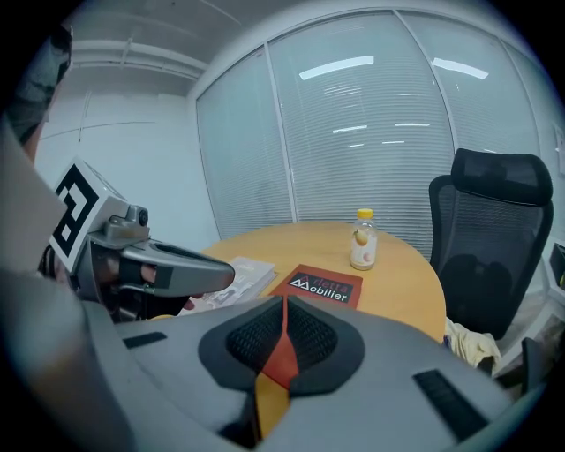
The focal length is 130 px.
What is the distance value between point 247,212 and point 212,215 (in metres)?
0.631

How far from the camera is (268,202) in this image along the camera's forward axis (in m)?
1.075

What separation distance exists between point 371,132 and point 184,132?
76.85 inches

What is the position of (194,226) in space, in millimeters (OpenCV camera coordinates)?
(-1059, -42, 1415)

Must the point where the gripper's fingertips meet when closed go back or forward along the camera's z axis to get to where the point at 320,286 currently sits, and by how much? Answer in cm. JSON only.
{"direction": "forward", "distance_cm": 15.7}

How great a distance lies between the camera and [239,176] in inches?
44.67

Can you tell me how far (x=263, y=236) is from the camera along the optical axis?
76.0 centimetres

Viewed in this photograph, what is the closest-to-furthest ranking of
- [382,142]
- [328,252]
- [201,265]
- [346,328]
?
[346,328], [201,265], [328,252], [382,142]

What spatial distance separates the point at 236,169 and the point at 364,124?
41.52 inches

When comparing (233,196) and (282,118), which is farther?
(233,196)

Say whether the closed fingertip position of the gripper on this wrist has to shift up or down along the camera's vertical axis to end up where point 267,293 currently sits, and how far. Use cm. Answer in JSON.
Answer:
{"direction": "down", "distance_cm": 10.7}

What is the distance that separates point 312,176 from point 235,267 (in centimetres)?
73.8

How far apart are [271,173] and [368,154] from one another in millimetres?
677

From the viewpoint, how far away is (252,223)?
4.079 ft

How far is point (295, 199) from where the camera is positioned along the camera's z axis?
95.7 centimetres

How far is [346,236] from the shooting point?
1.903ft

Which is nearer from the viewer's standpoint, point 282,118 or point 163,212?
point 282,118

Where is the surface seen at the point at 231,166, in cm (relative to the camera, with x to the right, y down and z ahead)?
(-48.9, -59.9, 114.0)

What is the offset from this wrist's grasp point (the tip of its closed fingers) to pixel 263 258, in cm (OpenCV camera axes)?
(-7.1, 5.6, 39.8)

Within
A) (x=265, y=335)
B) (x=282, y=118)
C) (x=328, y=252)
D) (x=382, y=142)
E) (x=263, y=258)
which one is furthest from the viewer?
(x=282, y=118)

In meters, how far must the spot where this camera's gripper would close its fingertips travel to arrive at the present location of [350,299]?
0.184

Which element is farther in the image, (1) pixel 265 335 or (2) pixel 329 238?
(2) pixel 329 238

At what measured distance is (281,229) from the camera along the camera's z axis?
2.788 ft

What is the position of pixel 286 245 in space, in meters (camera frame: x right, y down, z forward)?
(0.012, 0.071, 0.584)

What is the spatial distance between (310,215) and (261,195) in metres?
0.444

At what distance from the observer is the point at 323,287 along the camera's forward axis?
25.9 centimetres

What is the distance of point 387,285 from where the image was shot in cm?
25.7
